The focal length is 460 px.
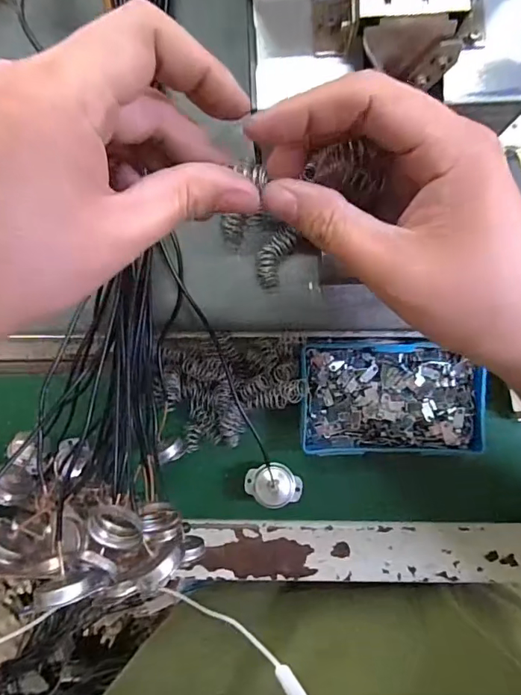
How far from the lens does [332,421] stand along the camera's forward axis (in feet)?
1.011

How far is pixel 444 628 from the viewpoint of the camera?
29.8 cm

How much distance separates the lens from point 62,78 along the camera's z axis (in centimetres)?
12.7

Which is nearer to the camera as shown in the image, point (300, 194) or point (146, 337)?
point (300, 194)

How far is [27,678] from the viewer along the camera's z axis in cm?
63.5

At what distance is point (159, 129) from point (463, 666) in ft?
1.053

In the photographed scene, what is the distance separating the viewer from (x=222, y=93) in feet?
0.518

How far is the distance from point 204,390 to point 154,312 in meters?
0.063

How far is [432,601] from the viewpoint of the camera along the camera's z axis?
319mm

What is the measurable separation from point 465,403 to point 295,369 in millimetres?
112

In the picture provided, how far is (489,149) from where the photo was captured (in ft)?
0.493

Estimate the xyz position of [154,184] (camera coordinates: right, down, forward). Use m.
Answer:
(-0.036, -0.055, 0.156)

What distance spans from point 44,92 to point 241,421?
223 mm

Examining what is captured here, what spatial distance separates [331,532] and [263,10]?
30.3cm

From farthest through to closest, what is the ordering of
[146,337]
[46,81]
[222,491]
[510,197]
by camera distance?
[222,491]
[146,337]
[510,197]
[46,81]

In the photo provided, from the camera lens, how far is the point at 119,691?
0.265 m

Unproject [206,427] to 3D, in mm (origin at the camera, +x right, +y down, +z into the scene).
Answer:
(-37, 54, 315)

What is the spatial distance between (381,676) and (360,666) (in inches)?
0.52

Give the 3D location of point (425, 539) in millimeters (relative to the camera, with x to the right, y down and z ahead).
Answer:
(111, 129, 312)

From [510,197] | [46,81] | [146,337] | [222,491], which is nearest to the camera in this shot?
[46,81]

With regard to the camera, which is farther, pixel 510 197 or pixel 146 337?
pixel 146 337

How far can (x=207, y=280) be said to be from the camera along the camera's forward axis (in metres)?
0.289

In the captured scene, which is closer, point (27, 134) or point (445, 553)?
point (27, 134)
